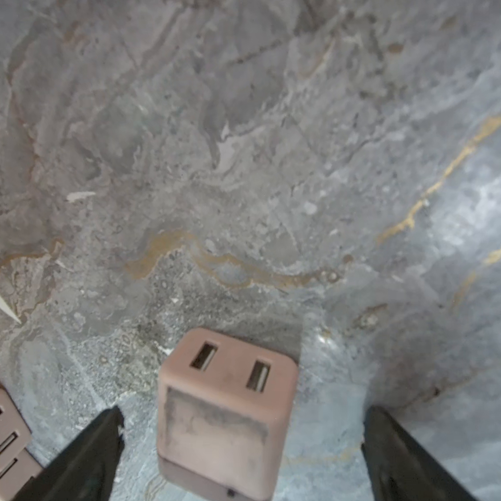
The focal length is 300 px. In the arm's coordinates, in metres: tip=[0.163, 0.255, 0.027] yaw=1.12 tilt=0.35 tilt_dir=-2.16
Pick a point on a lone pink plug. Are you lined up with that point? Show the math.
Lone pink plug: at (220, 423)
Spot straight below the gripper: (251, 428)
Error right in the image ≈ -0.007 m
Error up in the image ≈ 0.009 m
Image right, in the arm's axes = (cos(yaw), sin(yaw)) = (cos(1.12), sin(1.12)) = (0.436, 0.900)
Image up, in the arm's axes = (-sin(yaw), cos(yaw)) = (-0.900, 0.436)
Move = error right * image right + error up * image up = -0.007 * (0.436, 0.900) + 0.009 * (-0.900, 0.436) = (-0.011, -0.002) m
Target = tip + move = (0.163, 0.255) + (-0.011, -0.002) = (0.152, 0.253) m
Length of the move = sqrt((-0.011)^2 + (-0.002)^2) = 0.011 m
Lined up (within 0.02 m)? 0.011 < 0.02, so yes
